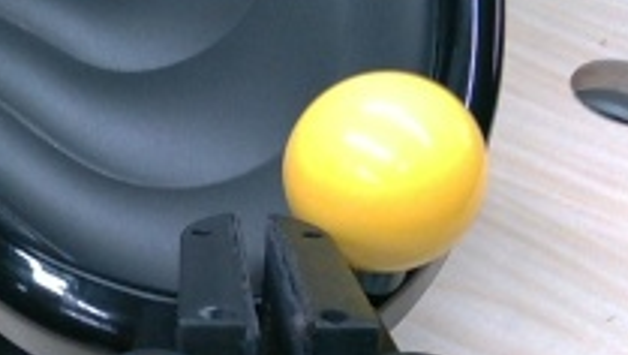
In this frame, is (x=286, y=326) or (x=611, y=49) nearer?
(x=286, y=326)

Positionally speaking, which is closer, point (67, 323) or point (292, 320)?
point (292, 320)

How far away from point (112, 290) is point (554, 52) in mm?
309

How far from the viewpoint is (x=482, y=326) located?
0.806ft

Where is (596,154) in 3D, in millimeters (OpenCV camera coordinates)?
(119, -9, 312)

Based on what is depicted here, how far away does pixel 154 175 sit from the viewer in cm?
14.8

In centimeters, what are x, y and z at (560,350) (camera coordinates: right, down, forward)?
(8.3, 6.0, 24.2)

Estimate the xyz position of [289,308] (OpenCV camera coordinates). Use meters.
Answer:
(-0.003, 0.016, 0.081)

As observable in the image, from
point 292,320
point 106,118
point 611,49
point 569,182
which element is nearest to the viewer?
point 292,320

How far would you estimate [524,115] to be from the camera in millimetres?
327

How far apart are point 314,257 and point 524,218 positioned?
21.1 cm

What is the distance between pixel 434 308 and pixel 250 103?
0.401ft

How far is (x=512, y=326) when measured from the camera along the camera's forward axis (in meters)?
0.247

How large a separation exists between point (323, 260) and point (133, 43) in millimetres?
111

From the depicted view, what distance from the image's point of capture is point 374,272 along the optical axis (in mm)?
122

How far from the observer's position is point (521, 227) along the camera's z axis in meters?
0.280

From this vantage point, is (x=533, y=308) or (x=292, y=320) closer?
(x=292, y=320)

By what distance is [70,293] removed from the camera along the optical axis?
0.339 feet

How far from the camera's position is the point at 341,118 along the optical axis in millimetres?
110

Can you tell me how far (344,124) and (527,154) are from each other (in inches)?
8.57

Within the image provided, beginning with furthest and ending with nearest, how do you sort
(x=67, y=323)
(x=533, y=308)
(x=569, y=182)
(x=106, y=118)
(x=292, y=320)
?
(x=569, y=182) > (x=533, y=308) > (x=106, y=118) > (x=67, y=323) > (x=292, y=320)

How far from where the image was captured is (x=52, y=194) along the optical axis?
145 mm

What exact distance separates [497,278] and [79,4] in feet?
0.588
